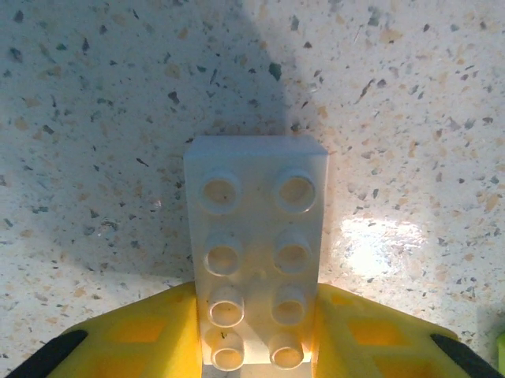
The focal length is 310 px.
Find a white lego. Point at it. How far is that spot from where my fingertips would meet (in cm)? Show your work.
Where the fingertips would meet: pixel (256, 301), depth ≈ 9.3 cm
White lego: pixel (255, 188), depth ≈ 7.2 cm
Forward = object depth − fingertip depth = 7.2 − 9.3 = -2.1 cm
Right of the fingertips ≈ -0.1 cm
Down from the fingertips ≈ -3.4 cm
Total distance = √(forward² + right² + down²) = √((-2.1)² + (-0.1)² + (-3.4)²) = 4.0 cm
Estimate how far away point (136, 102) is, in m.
0.082
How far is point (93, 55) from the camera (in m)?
0.078
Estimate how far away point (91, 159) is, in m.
0.088
